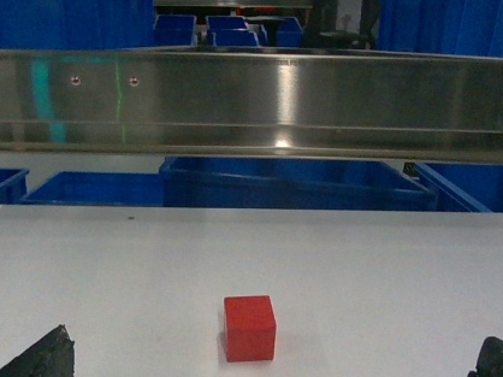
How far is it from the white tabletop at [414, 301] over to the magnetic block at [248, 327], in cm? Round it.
roughly 18 cm

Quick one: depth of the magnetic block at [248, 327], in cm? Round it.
roughly 35 cm

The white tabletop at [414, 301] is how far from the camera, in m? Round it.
roughly 0.43 m

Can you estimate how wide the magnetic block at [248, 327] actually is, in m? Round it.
roughly 0.04 m

